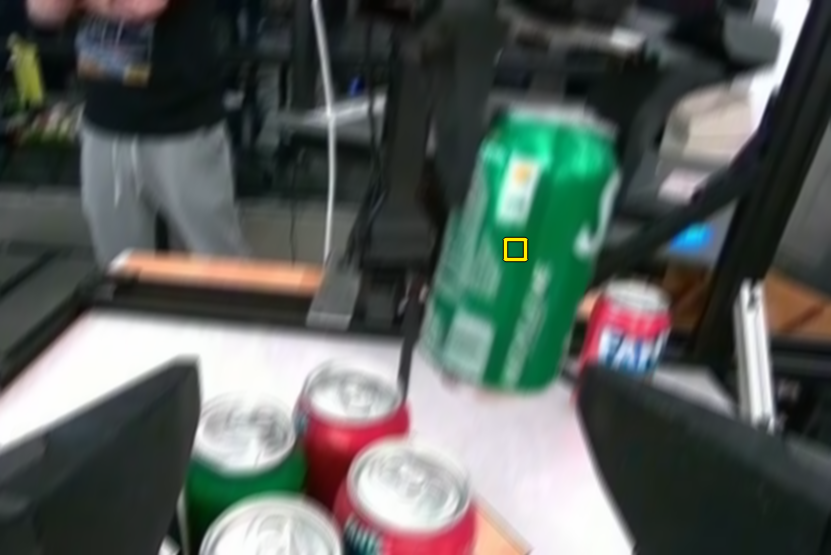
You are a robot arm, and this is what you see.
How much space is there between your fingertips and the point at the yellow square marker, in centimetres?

14.5

